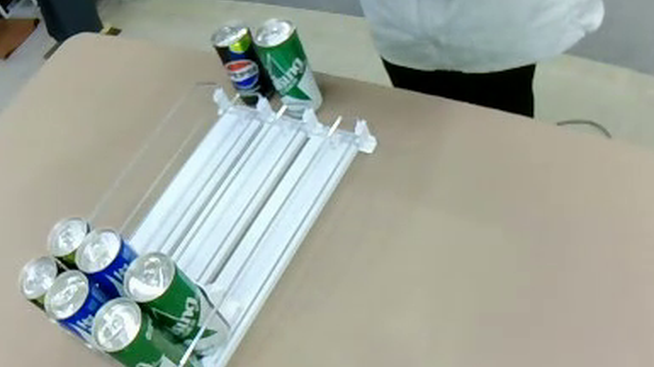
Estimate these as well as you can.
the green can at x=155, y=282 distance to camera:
53.6 cm.
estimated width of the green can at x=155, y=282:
5.0 cm.
